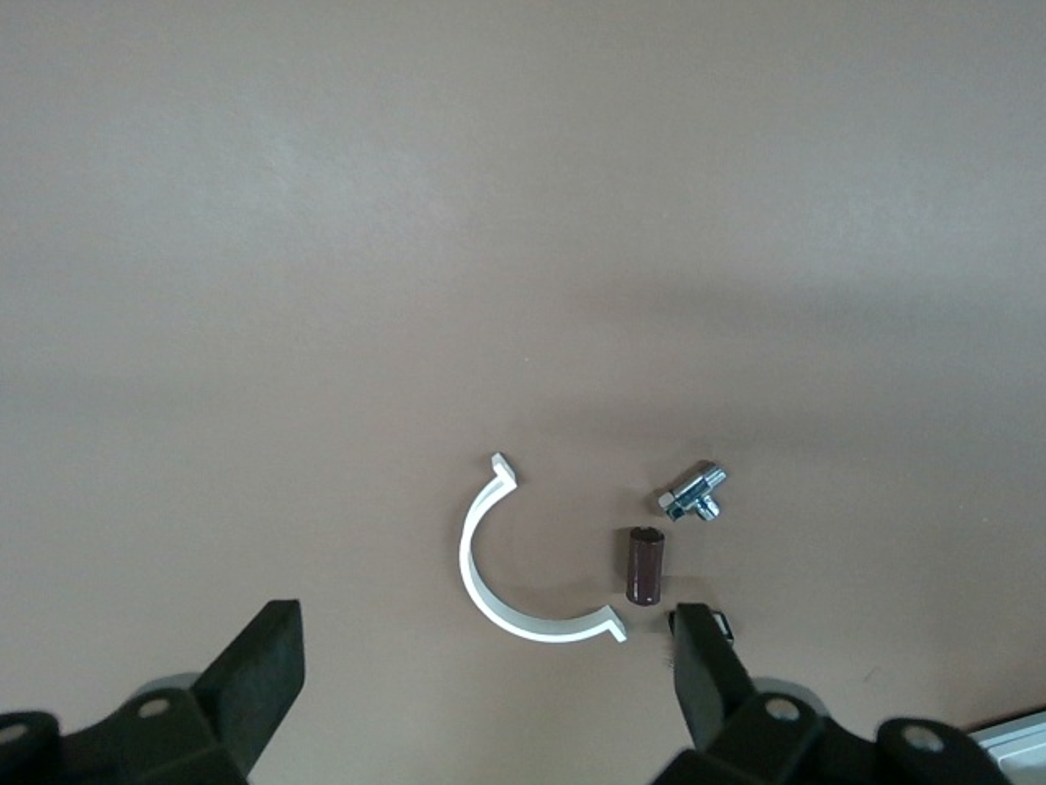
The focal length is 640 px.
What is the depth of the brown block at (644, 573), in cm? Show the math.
Real span ≈ 6.9 cm
Opposite edges: (643, 606), (647, 527)
Span in the image = √((647 − 643)² + (606 − 527)²) = 79 px
Depth = focal length × real span ÷ span in the image = 640 × 6.9 ÷ 79 = 55.9 cm
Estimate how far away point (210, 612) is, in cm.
57.3
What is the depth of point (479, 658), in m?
0.586
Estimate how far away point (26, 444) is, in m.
0.533
